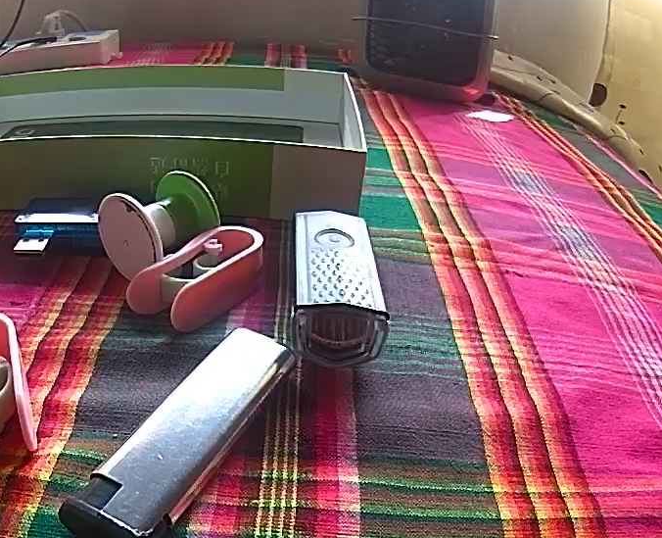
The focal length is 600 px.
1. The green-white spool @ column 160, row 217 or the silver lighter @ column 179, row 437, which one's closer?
That would be the silver lighter.
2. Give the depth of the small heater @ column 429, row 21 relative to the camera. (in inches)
Around 18.6 inches.
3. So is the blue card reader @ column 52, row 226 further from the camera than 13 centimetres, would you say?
Yes
